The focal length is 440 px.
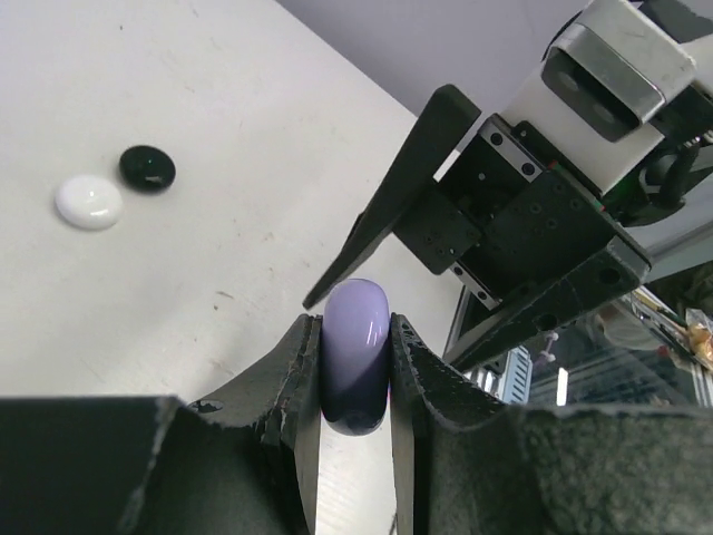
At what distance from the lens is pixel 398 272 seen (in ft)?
1.74

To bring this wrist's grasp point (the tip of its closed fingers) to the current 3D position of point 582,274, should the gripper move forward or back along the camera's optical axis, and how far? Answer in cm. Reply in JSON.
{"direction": "forward", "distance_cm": 3.6}

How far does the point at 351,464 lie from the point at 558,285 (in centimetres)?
26.9

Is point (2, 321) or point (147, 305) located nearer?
point (2, 321)

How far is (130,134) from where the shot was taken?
43.4 centimetres

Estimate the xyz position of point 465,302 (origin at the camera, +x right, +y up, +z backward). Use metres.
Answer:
(0.139, -0.040, -0.562)

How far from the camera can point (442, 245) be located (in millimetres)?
246

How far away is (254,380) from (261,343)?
31.8cm

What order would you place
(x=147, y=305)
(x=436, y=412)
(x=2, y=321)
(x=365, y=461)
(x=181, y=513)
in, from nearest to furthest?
(x=181, y=513) → (x=436, y=412) → (x=2, y=321) → (x=147, y=305) → (x=365, y=461)

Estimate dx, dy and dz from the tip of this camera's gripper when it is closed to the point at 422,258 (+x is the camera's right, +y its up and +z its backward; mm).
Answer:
(39, 26, -113)

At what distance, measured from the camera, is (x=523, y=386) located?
0.55 meters

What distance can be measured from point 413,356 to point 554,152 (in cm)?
14.0

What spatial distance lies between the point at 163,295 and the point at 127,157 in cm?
13.6

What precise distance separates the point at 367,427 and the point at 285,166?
43.9 cm

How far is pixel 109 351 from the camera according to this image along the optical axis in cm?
33.0

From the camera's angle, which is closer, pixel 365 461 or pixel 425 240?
pixel 425 240

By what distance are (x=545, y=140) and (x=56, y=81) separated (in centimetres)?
45.8

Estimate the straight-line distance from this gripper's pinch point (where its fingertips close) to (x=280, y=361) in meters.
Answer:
0.05

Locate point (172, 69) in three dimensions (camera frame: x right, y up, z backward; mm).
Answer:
(-217, 237, -507)

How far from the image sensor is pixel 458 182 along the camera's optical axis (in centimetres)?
22.8

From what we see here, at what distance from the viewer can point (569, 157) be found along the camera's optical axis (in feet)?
0.63

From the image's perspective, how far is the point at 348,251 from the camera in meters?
0.21

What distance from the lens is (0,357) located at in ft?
0.97

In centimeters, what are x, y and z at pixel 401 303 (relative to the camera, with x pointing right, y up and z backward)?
(5.2, -3.7, -50.9)

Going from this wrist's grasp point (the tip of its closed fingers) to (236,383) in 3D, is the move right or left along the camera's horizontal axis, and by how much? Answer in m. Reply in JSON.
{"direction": "left", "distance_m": 0.024}

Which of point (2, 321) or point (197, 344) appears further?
point (197, 344)

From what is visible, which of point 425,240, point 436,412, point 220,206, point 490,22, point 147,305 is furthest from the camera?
point 490,22
